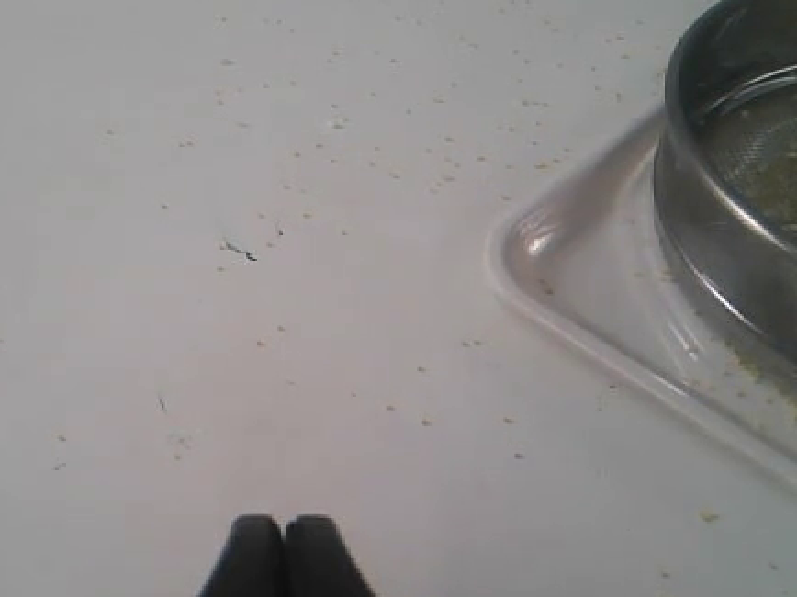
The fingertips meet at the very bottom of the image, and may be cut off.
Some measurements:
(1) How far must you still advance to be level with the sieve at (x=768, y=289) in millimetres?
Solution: 137 mm in the pointing direction.
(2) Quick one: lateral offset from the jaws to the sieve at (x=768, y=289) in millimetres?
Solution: It comes to 134 mm right.
